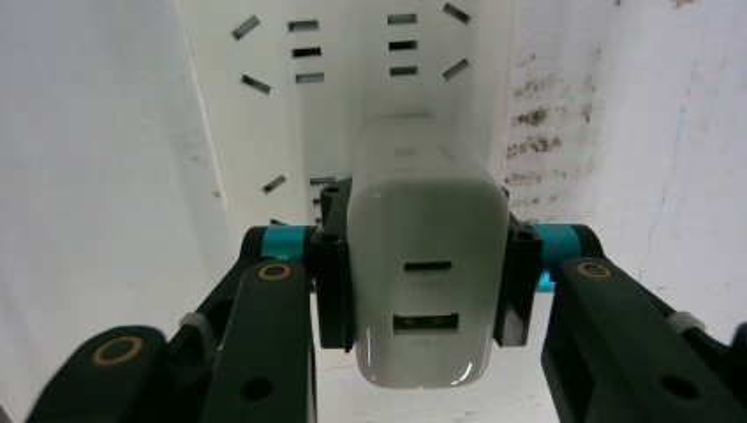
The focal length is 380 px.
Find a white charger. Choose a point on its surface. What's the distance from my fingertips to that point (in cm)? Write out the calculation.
Where the fingertips would meet: pixel (403, 233), depth ≈ 11.2 cm
White charger: pixel (427, 207), depth ≈ 7.1 cm
Ahead = object depth − fingertip depth = 7.1 − 11.2 = -4.1 cm
Right of the fingertips ≈ 0.1 cm
Down from the fingertips ≈ -0.7 cm
Straight-line distance = √(ahead² + right² + down²) = √((-4.1)² + 0.1² + (-0.7)²) = 4.2 cm
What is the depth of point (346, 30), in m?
0.097
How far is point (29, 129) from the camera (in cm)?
12.7
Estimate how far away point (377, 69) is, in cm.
10.2
